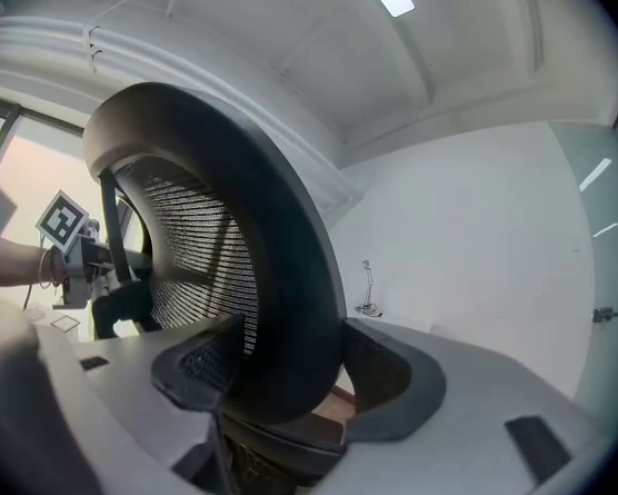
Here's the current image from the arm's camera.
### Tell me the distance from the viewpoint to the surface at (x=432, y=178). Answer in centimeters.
Estimated at 123.9 centimeters.

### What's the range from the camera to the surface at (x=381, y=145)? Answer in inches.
It's about 71.2 inches away.

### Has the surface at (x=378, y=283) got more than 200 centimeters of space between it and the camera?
no

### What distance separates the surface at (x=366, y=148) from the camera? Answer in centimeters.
195.9 centimeters, roughly.

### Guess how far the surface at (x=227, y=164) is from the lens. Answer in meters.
Depth: 0.067 meters.

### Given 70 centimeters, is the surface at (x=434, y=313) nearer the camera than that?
no

